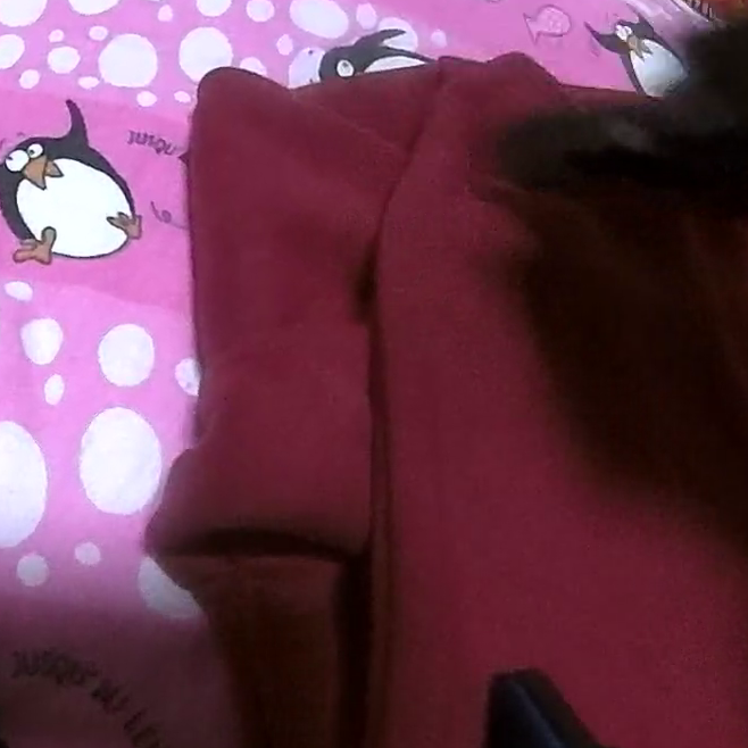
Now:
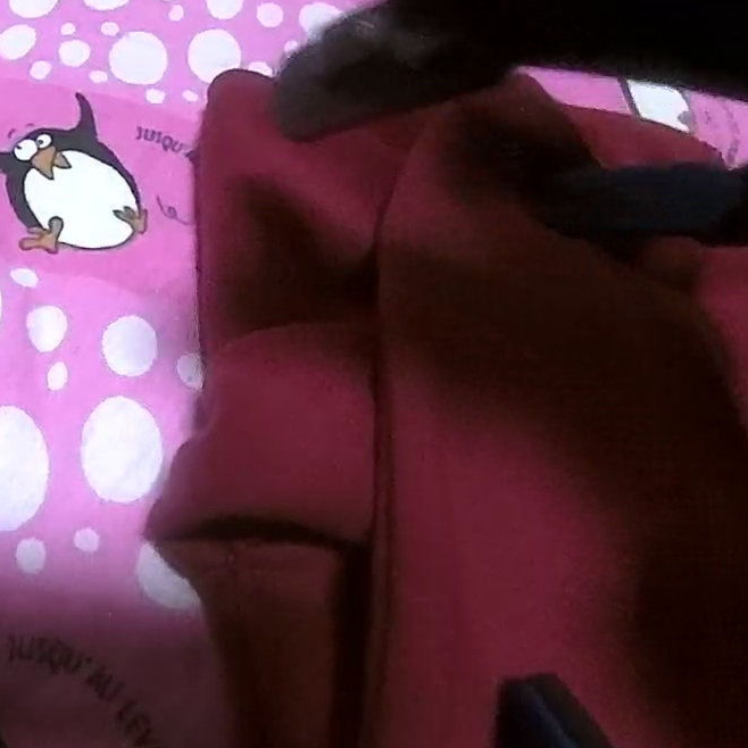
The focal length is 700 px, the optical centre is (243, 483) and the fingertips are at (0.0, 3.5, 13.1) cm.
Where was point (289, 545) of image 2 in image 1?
[290, 554]
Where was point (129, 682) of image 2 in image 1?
[134, 694]
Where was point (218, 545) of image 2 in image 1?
[219, 556]
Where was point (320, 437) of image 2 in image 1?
[318, 444]
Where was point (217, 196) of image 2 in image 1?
[211, 198]
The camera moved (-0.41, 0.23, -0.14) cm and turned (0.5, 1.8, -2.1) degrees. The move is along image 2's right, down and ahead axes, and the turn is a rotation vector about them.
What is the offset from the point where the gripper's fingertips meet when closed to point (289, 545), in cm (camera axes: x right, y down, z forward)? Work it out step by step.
Same point in image 1: (290, 554)
Lens distortion: small
Without the rotation = (290, 554) rotated by (-0.5, -1.8, 2.1) degrees = (265, 561)
Disparity in x = 265 - 289 = -24 px
Pixels from centre = 265 - 243 = 22 px
Depth = (focal length * move right - pixels from centre * move ahead) / disparity = (700 * (-0.41) - 22 * (-0.14)) / (-24) = (-287 - (-3.08)) / (-24) = -283.92 / (-24) = 11.8 cm
Right of the camera = (x - centre x) * depth / focal length = (289 - 243) * 11.8 / 700 = 0.8 cm
Down from the camera = (y - centre y) * depth / focal length = (545 - 483) * 11.8 / 700 = 1.0 cm
From the fingertips = (right, down, depth) - fingertips = (0.8, 1.0, 11.8) - (0.0, 3.5, 13.1) = (0.8, -2.5, -1.3) cm
Is that point where the fingertips would close? no
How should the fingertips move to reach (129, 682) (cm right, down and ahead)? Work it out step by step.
Same point in image 1: (134, 694)
Lens distortion: small
Without the rotation = (134, 694) rotated by (-0.5, -1.8, 2.1) degrees = (103, 697)
Disparity in x = 103 - 129 = -26 px
Pixels from centre = 103 - 243 = -140 px
Depth = (focal length * move right - pixels from centre * move ahead) / disparity = (700 * (-0.41) - (-140) * (-0.14)) / (-26) = (-287 - 19.6) / (-26) = -306.6 / (-26) = 11.8 cm
Right of the camera ≈ -2.0 cm
Down from the camera ≈ 3.5 cm
From the fingertips = (right, down, depth) - fingertips = (-2.0, 3.5, 11.8) - (0.0, 3.5, 13.1) = (-2.0, 0.0, -1.3) cm
Is that point where the fingertips would close? maybe
